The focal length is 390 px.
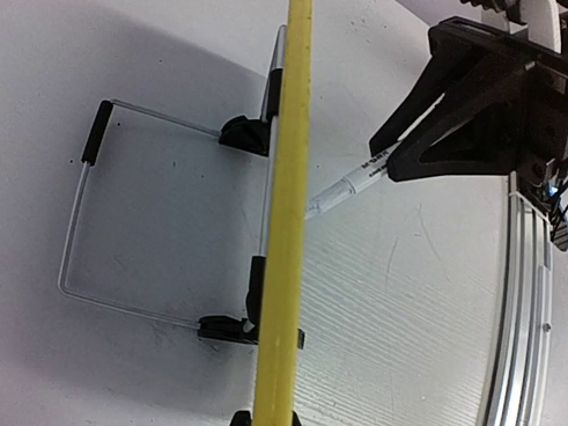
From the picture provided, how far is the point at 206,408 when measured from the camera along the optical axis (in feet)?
0.777

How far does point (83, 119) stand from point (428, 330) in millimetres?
349

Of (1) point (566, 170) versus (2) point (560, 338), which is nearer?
(1) point (566, 170)

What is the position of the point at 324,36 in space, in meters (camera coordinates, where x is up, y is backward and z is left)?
(0.212, -0.441, -0.050)

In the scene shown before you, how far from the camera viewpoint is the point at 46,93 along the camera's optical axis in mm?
271

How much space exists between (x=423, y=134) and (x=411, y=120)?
0.96 inches

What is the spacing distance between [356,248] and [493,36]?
209 mm

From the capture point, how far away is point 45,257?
22.9cm

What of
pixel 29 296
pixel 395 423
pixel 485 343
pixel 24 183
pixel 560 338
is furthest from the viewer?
pixel 560 338

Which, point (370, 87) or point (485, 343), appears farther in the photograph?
point (370, 87)

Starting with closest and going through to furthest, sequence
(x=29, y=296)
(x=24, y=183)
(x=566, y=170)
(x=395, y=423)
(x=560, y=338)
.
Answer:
(x=566, y=170), (x=29, y=296), (x=24, y=183), (x=395, y=423), (x=560, y=338)

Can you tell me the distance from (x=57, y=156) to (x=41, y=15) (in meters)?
0.165

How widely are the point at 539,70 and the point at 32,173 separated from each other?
12.68 inches

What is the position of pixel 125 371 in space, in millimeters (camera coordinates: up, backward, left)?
(-101, -225, 101)

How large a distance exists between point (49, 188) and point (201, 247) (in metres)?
0.121

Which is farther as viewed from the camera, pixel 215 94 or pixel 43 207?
pixel 215 94

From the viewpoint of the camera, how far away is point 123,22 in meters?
0.329

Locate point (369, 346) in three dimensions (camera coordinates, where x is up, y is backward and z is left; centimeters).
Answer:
(-10.9, -30.6, -7.1)

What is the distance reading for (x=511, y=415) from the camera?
1.086 ft

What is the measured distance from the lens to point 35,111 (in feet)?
0.856

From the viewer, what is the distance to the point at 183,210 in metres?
0.285

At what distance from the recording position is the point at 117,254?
252 mm

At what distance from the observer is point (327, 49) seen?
0.431m
